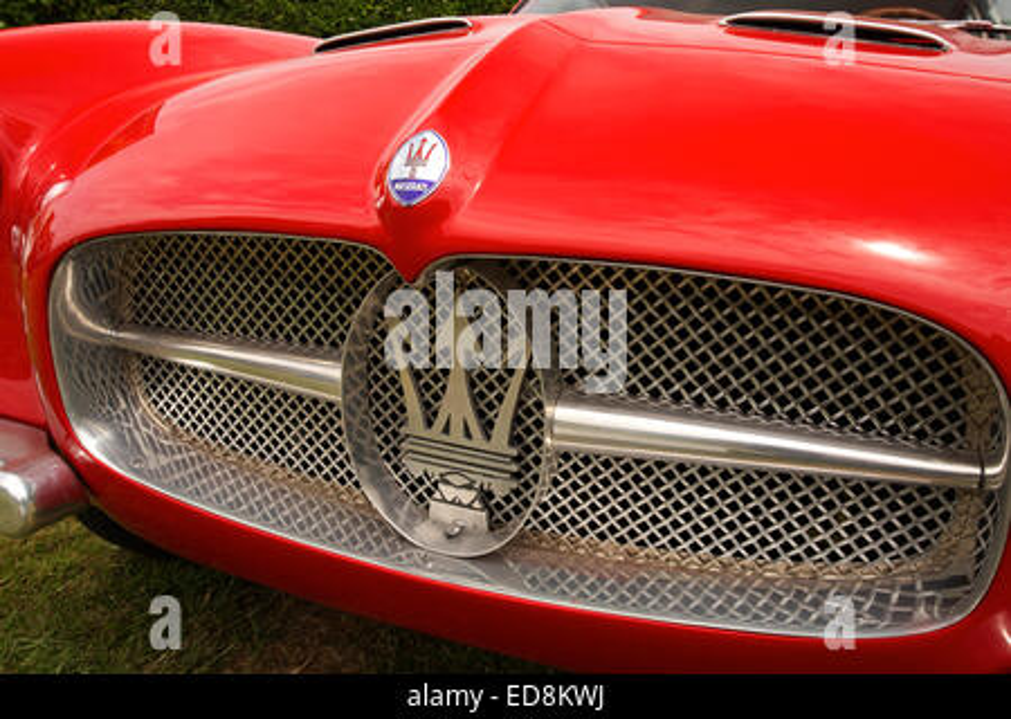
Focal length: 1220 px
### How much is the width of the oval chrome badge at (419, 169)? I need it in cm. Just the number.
4.5

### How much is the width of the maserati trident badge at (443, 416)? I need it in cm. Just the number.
19.4

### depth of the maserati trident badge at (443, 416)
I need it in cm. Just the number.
110.1

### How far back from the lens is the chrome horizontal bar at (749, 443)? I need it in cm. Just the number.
101.5

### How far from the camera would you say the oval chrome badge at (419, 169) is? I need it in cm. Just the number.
102.5

